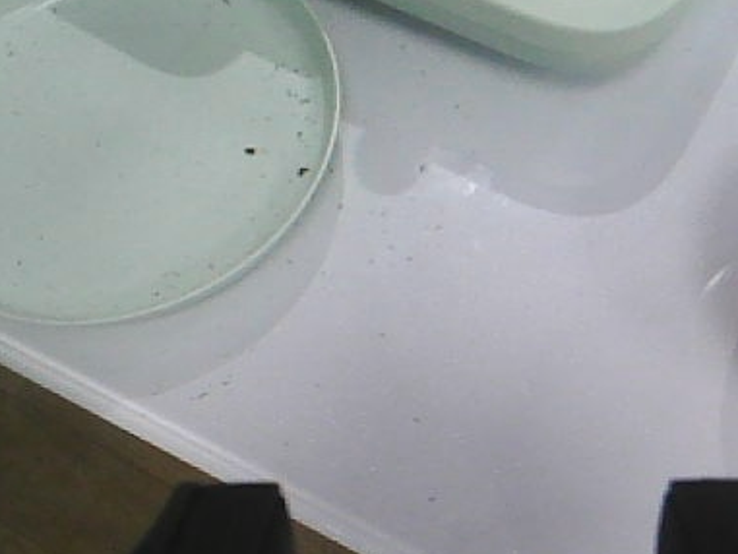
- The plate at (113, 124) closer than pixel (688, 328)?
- No.
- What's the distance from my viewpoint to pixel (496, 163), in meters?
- Approx. 0.390 meters.
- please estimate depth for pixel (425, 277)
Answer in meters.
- Approx. 0.372 meters.
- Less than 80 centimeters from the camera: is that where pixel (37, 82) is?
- Yes.
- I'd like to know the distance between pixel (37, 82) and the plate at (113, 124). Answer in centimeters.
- Approx. 4.1 centimeters.
